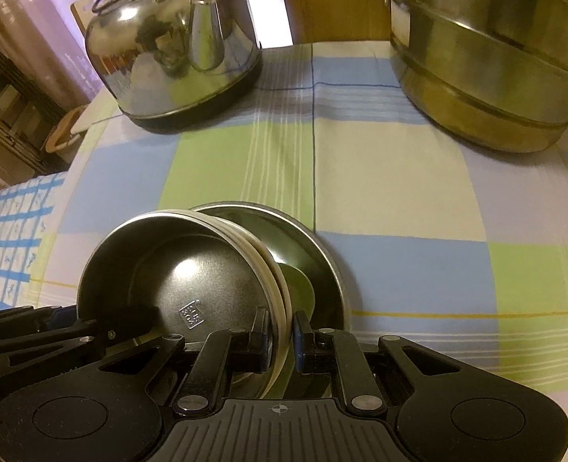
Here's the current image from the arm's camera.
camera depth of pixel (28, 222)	780mm
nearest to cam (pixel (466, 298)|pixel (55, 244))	Pixel (466, 298)
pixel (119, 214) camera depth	326mm
